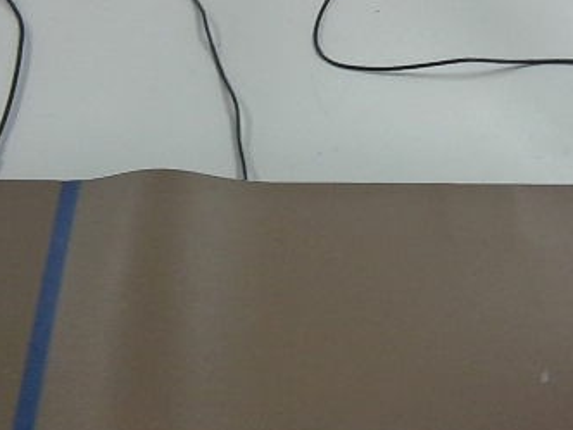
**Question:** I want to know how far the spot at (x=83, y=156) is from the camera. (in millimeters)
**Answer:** 585

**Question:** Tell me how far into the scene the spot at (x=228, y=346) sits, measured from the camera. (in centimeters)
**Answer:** 38.9

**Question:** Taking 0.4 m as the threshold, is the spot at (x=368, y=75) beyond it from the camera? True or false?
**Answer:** True

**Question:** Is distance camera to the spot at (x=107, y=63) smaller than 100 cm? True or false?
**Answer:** True

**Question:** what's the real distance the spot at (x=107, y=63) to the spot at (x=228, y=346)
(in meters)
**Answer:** 0.323

